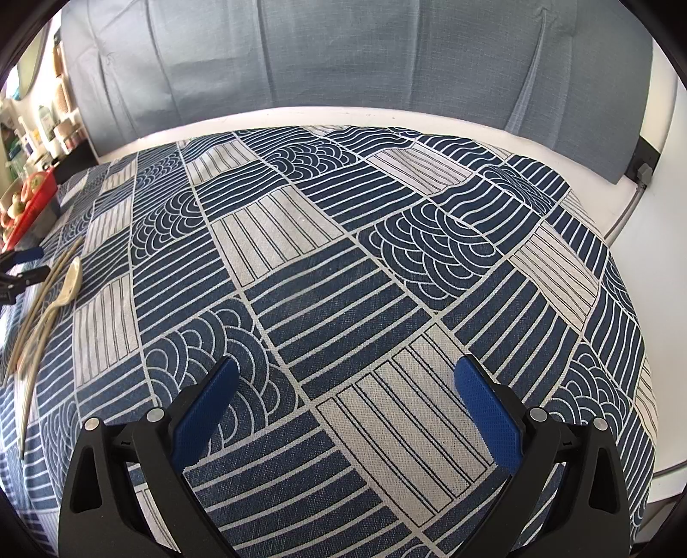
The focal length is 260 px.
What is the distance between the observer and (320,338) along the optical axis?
0.124 metres

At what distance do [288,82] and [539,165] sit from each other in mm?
349

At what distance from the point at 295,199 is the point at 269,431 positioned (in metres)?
0.156

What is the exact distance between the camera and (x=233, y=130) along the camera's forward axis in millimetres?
309

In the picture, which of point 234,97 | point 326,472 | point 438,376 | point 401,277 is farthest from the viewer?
point 234,97

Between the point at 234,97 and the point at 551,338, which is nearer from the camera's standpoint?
the point at 551,338

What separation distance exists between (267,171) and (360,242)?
124 millimetres

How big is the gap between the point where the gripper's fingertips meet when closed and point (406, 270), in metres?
0.060

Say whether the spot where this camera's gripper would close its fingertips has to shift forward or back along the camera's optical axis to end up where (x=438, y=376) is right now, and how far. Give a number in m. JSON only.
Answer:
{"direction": "back", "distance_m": 0.019}

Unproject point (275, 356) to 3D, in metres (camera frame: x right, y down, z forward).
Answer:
(-0.032, 0.034, 0.119)

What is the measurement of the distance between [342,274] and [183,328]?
0.316 ft

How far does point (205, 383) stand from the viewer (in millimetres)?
86

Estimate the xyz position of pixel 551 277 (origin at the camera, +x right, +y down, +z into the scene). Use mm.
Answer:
(144, -6, 141)

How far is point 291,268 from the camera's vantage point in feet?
0.492

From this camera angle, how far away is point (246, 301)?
137 millimetres

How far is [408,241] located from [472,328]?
0.067m

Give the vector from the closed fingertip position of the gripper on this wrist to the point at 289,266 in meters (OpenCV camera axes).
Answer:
(-0.032, -0.047, 0.021)

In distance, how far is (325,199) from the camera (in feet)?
0.617

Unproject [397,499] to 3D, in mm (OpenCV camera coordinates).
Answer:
(22, 87, 79)

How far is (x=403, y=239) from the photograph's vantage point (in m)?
0.161

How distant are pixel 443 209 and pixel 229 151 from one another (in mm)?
238

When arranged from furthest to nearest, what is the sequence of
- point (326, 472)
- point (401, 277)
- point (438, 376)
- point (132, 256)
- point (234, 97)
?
point (234, 97) > point (132, 256) > point (401, 277) > point (438, 376) > point (326, 472)

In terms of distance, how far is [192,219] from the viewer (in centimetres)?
18.3

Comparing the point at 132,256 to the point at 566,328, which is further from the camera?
the point at 132,256

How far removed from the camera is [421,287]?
0.458 ft

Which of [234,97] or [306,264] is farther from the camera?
[234,97]

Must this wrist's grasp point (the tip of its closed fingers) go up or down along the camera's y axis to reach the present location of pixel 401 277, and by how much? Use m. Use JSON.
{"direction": "up", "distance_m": 0.041}
